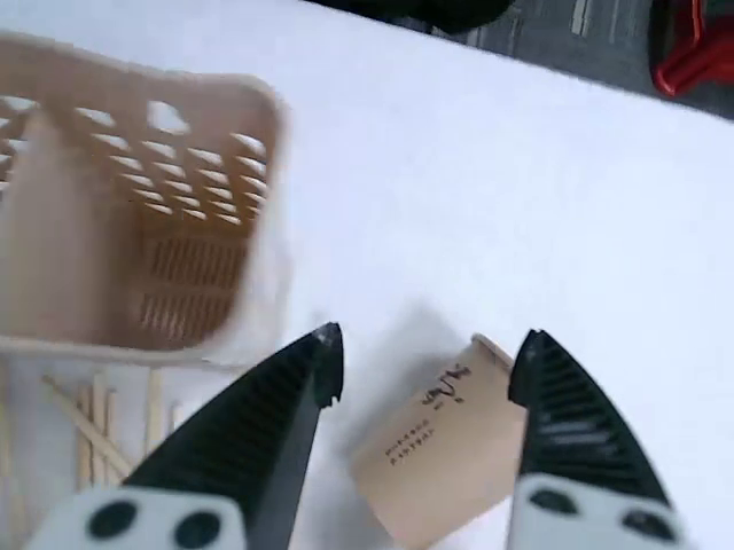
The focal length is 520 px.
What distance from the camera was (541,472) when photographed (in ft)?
0.273

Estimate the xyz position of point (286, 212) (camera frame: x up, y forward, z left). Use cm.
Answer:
(3.2, 30.5, 4.4)

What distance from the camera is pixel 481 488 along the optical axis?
22.3cm

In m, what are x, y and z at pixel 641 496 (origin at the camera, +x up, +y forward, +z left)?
(-0.035, 0.079, -0.043)

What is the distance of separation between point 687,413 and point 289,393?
28.4 centimetres

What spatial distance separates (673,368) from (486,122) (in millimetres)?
184

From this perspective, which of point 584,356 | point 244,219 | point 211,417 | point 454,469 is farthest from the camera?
point 584,356

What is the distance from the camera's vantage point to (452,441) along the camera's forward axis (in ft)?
0.737

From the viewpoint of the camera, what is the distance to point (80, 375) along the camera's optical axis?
0.272m

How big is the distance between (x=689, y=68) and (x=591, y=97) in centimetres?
104.2

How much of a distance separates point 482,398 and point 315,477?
0.102m

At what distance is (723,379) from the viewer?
1.003 ft

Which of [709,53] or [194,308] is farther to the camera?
[709,53]

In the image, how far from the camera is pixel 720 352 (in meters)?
0.310

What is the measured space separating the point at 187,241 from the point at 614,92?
28.7 centimetres

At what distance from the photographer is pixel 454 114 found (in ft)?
1.084

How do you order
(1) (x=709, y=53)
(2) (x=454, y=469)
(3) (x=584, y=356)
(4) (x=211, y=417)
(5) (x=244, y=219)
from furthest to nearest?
(1) (x=709, y=53)
(3) (x=584, y=356)
(5) (x=244, y=219)
(2) (x=454, y=469)
(4) (x=211, y=417)

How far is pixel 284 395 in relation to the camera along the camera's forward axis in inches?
4.16

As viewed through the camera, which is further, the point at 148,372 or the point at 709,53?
the point at 709,53

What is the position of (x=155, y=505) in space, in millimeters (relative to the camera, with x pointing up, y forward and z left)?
(-34, 75, 29)

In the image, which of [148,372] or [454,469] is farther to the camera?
[148,372]

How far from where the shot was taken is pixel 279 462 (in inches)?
3.56

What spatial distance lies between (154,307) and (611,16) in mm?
1346
